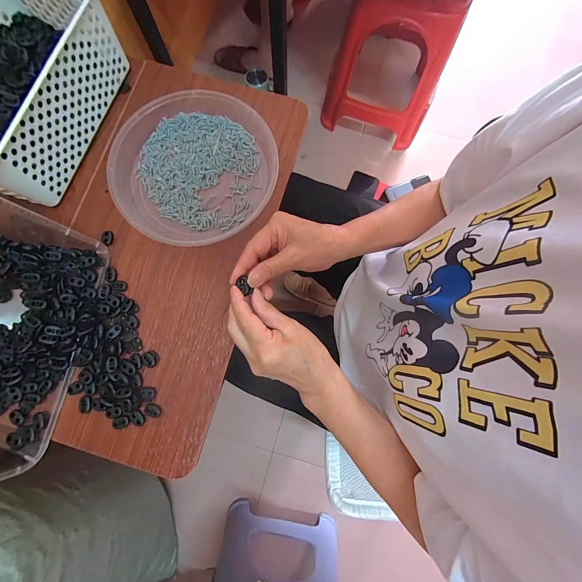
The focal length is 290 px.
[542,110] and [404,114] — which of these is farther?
[404,114]

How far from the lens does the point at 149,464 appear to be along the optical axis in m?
0.369

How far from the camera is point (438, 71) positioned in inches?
31.87

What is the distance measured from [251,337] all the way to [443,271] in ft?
0.599

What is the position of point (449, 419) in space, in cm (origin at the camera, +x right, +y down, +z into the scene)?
(12.2, 9.9, 22.1)

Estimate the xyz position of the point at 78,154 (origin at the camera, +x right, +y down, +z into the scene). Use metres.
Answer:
(-0.317, -0.203, 0.428)

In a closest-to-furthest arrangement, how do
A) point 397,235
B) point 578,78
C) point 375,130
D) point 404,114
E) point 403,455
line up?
1. point 578,78
2. point 403,455
3. point 397,235
4. point 404,114
5. point 375,130

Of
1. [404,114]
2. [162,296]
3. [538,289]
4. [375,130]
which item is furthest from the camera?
[375,130]

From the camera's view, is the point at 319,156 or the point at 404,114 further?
the point at 319,156

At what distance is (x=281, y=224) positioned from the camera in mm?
295

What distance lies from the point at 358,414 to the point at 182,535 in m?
0.870

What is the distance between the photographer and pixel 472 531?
7.75 inches

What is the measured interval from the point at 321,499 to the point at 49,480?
66.9 centimetres

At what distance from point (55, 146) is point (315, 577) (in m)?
0.937

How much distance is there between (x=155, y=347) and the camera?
1.299 ft

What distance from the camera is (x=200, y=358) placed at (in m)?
0.397

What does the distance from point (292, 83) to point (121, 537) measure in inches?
56.44

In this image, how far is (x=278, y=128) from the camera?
0.452 meters

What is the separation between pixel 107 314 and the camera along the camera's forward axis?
1.291 feet

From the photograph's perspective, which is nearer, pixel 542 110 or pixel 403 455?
pixel 542 110

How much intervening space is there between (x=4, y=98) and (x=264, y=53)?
0.882 metres

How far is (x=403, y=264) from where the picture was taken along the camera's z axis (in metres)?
0.324

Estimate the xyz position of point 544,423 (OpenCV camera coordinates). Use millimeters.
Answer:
(144, 76, 164)
